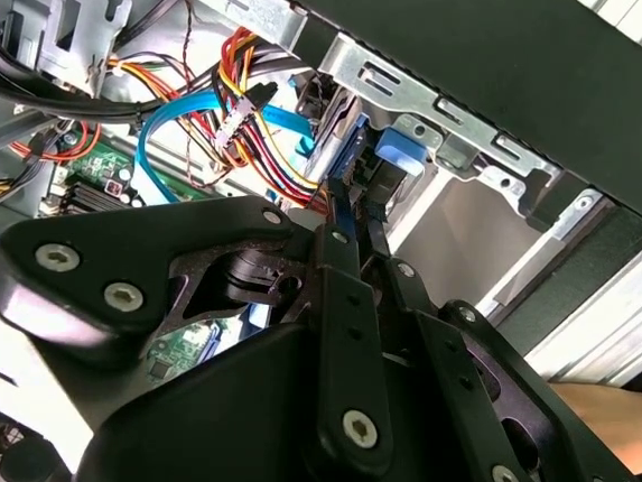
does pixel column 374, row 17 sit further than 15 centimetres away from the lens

No

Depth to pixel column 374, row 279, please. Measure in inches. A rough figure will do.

5 inches

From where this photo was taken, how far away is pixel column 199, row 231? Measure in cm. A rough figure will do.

9 centimetres

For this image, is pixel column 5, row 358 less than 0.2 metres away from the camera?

Yes

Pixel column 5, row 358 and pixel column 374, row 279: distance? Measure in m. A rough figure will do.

0.09 metres

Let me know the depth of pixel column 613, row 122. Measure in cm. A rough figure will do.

13 centimetres

